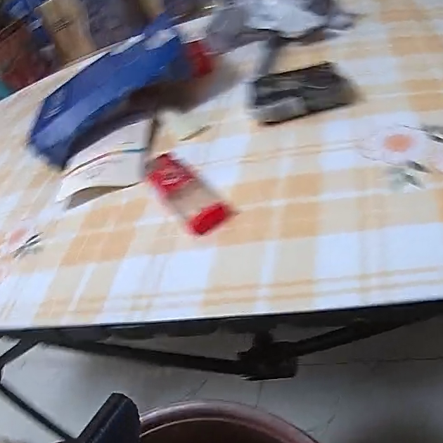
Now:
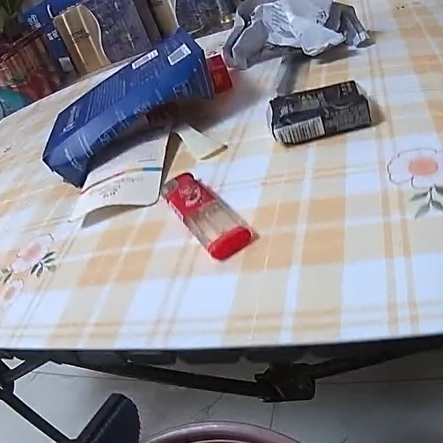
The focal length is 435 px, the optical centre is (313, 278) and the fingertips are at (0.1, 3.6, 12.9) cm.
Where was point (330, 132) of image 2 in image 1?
[308, 111]
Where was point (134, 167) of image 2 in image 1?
[117, 149]
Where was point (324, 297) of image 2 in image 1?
[299, 268]
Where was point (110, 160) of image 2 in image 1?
[92, 143]
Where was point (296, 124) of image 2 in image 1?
[275, 105]
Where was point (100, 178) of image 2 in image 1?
[83, 161]
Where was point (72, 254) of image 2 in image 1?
[56, 236]
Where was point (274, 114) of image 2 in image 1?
[254, 95]
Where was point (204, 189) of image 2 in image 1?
[185, 168]
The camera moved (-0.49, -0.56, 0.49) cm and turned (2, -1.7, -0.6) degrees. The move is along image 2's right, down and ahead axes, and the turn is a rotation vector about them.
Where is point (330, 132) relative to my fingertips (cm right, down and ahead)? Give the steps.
Match in image 1: (308, 111)
Lens distortion: small
With the camera's turn undone = (308, 111) rotated by (-2, 1.7, 0.6) degrees = (323, 128)
Disparity in x = 323 - 330 = -7 px, too small to triangulate
Depth ≈ 26.6 cm
Right of the camera ≈ 1.1 cm
Down from the camera ≈ -9.3 cm
From the fingertips = (right, down, depth) - fingertips = (1.1, -9.3, 26.6) - (0.1, 3.6, 12.9) = (1.0, -12.9, 13.7) cm
Between the fingers? no
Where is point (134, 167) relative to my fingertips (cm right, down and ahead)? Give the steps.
Match in image 1: (117, 149)
Lens distortion: too large to triangulate
Depth ≈ 28.0 cm
Right of the camera ≈ -12.6 cm
Down from the camera ≈ -7.8 cm
From the fingertips = (right, down, depth) - fingertips = (-12.6, -7.8, 28.0) - (0.1, 3.6, 12.9) = (-12.7, -11.4, 15.1) cm
Between the fingers? no
